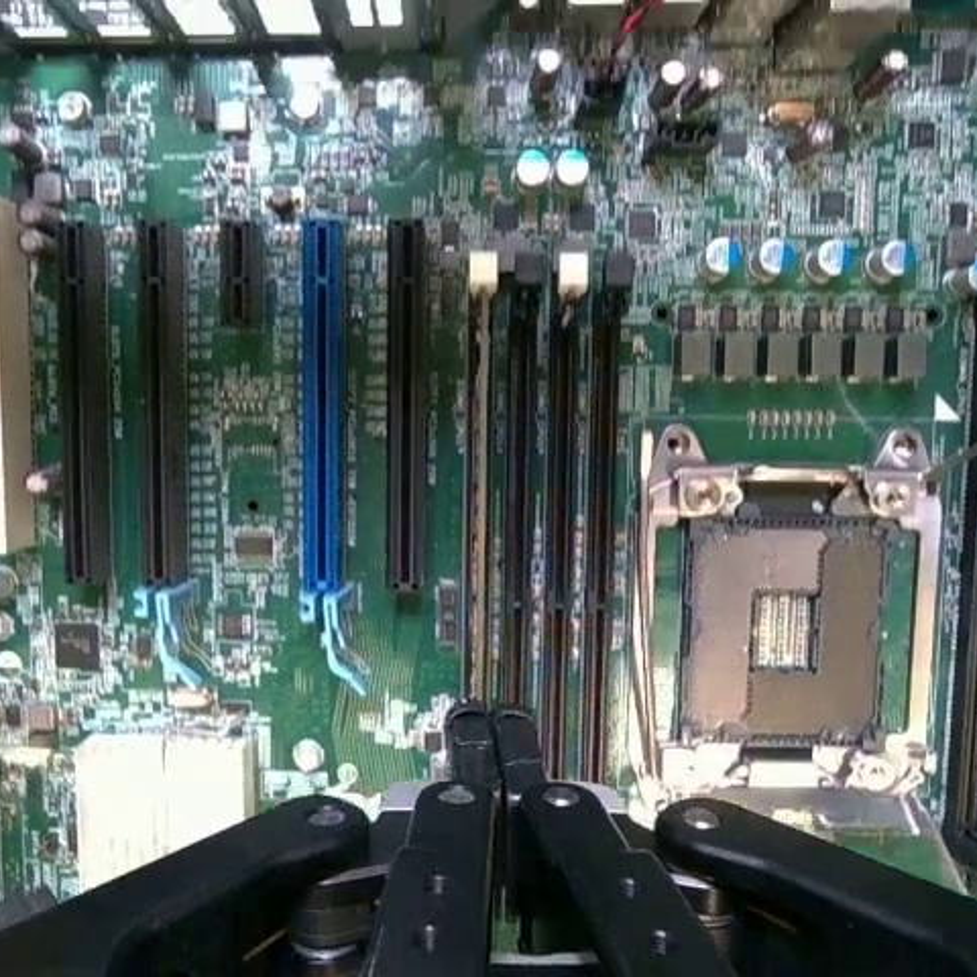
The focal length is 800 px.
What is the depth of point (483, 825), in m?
0.101
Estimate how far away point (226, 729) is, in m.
0.203
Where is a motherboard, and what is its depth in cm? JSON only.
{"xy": [342, 395], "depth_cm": 19.9}
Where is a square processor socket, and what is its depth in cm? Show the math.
Position in the image: (780, 636)
Endpoints: (779, 744), (788, 519)
Size in pixels = √((788 − 779)² + (744 − 519)²) = 225 px
Real size ≈ 5.8 cm
Depth = focal length × real size ÷ size in pixels = 800 × 5.8 ÷ 225 = 20.6 cm
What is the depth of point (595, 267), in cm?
19.6
